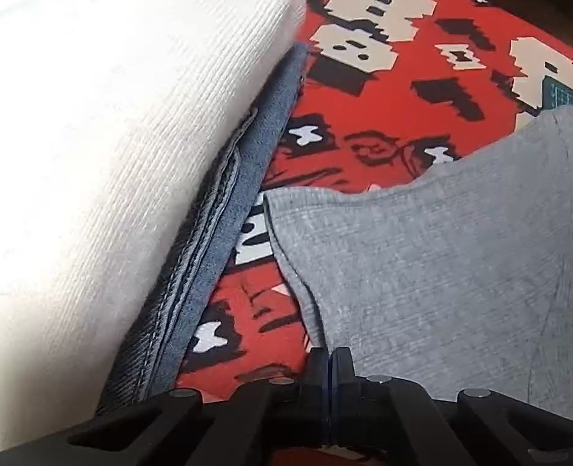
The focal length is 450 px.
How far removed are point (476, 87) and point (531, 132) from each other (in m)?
0.04

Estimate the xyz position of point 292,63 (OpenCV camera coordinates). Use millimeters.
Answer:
(2, -78, 199)

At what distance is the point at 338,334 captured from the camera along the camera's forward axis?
0.543ft

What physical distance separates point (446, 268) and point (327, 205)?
0.06 metres

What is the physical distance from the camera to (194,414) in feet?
0.30

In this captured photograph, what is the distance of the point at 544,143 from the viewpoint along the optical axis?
0.23 metres

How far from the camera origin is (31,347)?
0.09 metres

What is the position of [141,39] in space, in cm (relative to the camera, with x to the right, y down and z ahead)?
(-4.7, -6.1, 12.8)

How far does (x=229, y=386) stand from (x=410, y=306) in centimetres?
7.7

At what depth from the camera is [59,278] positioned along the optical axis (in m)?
0.10

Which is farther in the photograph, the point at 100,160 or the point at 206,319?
the point at 206,319

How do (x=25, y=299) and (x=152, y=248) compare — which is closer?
(x=25, y=299)

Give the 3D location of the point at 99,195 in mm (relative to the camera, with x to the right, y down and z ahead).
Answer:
(-47, -10, 106)

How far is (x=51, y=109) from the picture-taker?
114 mm

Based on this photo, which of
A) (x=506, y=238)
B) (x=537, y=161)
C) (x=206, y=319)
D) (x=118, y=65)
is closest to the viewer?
(x=118, y=65)

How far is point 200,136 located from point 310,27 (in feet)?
0.53

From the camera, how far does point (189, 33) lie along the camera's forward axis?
0.436ft

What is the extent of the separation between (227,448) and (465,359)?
0.12 meters

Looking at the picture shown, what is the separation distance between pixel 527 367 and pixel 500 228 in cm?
6.7

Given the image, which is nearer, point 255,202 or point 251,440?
point 251,440

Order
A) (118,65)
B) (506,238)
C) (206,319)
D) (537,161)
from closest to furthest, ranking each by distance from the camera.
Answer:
1. (118,65)
2. (206,319)
3. (506,238)
4. (537,161)

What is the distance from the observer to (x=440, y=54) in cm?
25.7

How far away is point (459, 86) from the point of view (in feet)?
0.81
